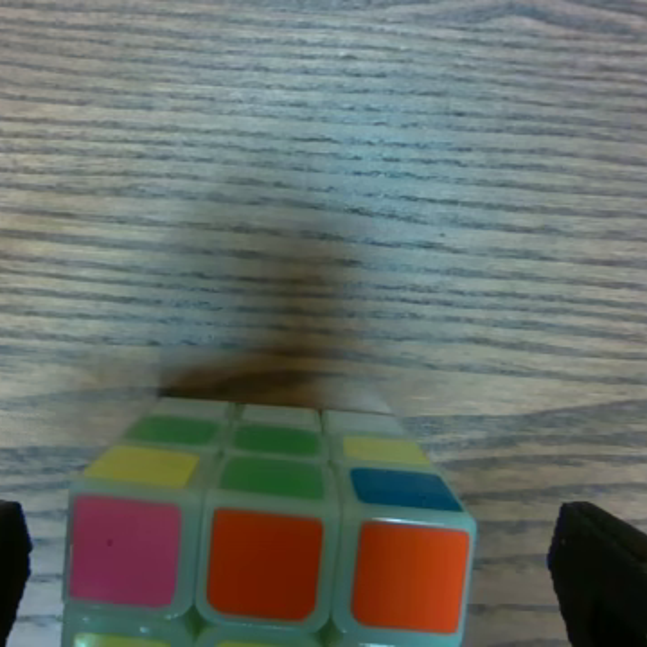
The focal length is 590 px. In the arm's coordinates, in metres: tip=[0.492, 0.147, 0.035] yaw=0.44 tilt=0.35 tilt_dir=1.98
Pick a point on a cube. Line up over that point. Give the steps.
Cube: pixel (268, 549)
Going straight down, the gripper lands at: (279, 535)
Error right in the image ≈ -0.002 m
Error up in the image ≈ 0.005 m, after correcting for the viewing angle (in raw pixels, the point is below the landing spot)
Image right, in the arm's axes = (cos(yaw), sin(yaw)) = (cos(0.44), sin(0.44)) = (0.905, 0.426)
Image up, in the arm's axes = (-sin(yaw), cos(yaw)) = (-0.426, 0.905)
Move = error right × image right + error up × image up = -0.002 × (0.905, 0.426) + 0.005 × (-0.426, 0.905) = (-0.004, 0.004) m
Target = tip + move = (0.492, 0.147) + (-0.004, 0.004) = (0.488, 0.151) m
Length of the move = √((-0.004)² + 0.004²) = 0.006 m
Lined up before moving (within 0.02 m)? 0.006 < 0.02, so yes
